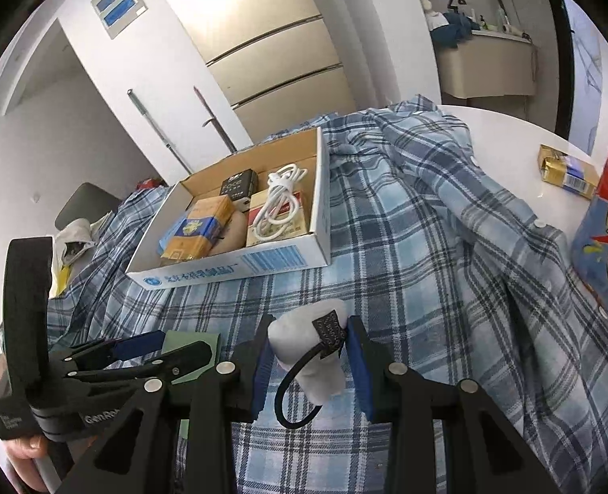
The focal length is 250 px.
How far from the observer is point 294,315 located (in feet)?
0.358

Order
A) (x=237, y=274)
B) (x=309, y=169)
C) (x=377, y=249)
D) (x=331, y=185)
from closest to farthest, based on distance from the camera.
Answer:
(x=377, y=249) < (x=237, y=274) < (x=331, y=185) < (x=309, y=169)

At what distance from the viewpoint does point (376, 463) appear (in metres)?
0.093

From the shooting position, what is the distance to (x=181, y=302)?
0.236 m

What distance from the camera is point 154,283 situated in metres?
0.245

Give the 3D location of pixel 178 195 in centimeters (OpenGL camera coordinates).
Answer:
(-19.8, 8.3, -34.8)

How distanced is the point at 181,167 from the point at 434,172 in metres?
1.891

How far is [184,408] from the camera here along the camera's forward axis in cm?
6.0

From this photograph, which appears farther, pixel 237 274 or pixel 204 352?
pixel 237 274

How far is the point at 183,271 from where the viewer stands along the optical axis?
0.216m

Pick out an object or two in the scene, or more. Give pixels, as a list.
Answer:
- white round worktop (505, 124)
- gold-and-blue packet (569, 172)
- white fluffy hair tie (309, 352)

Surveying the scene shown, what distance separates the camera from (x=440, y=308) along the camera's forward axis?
135 millimetres

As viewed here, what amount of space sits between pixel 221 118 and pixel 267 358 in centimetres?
169.6

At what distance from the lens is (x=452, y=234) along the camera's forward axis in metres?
0.163

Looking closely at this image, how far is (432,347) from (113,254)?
496 mm

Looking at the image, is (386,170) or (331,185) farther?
(331,185)

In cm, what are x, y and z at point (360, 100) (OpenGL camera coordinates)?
(37.2, 98.8, -140.6)

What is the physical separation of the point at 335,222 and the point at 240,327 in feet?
0.412
